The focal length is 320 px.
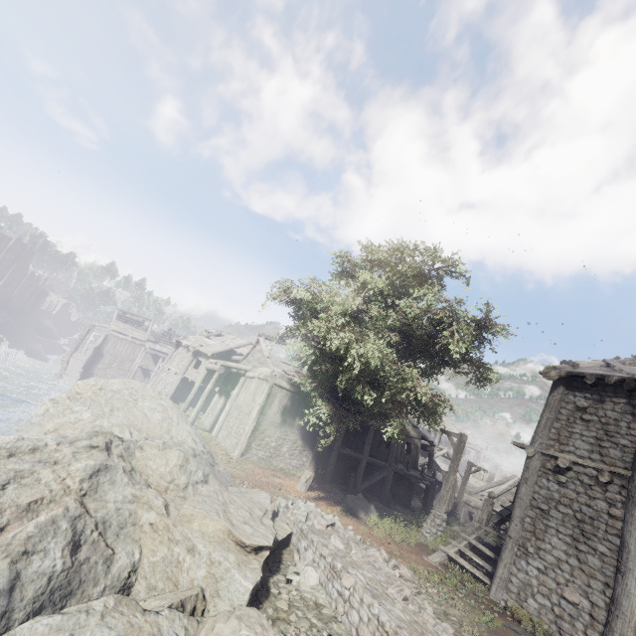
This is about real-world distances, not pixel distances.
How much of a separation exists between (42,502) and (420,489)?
3733cm

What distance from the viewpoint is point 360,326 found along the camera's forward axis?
1365 cm

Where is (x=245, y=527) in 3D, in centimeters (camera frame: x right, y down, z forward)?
(-174, 505, 768)

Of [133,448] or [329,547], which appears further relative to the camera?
[133,448]

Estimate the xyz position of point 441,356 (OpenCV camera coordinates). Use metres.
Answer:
(6.01, 1.86, 15.44)

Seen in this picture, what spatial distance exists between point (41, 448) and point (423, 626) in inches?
356

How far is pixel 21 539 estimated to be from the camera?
516cm

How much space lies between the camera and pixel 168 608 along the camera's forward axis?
17.3 ft

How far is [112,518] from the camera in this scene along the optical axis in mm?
7094

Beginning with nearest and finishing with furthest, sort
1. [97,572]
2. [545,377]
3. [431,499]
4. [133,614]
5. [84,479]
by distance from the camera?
[133,614] < [97,572] < [84,479] < [545,377] < [431,499]

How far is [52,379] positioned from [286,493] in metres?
29.0

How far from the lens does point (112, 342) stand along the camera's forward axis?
4247cm

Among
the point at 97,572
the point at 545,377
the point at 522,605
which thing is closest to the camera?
the point at 97,572

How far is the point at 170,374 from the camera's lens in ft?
105

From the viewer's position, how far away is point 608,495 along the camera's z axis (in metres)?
8.91

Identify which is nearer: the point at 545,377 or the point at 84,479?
the point at 84,479

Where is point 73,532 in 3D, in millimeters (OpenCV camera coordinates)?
(-4631, 4049, 6012)

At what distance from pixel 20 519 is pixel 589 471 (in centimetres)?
1395

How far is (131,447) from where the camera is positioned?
9.52 meters

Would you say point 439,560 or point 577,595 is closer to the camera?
point 577,595

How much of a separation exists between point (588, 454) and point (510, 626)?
5297 mm

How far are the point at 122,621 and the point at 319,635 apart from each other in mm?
3721

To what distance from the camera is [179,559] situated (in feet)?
21.5
